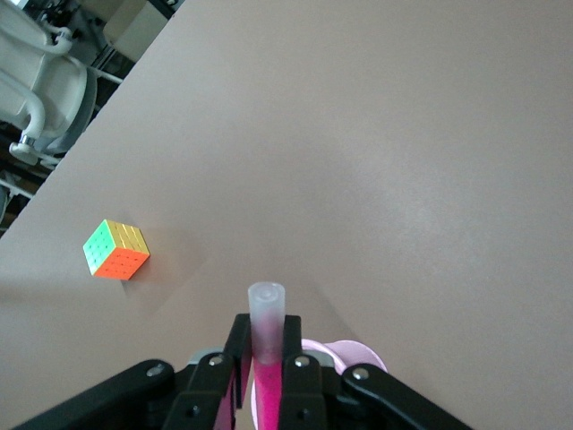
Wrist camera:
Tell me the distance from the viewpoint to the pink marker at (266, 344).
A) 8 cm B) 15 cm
B)
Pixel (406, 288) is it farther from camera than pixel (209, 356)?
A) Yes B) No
A)
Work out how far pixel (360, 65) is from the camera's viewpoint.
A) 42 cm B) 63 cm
A)
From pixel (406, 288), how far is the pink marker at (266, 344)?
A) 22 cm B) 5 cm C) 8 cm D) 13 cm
A)
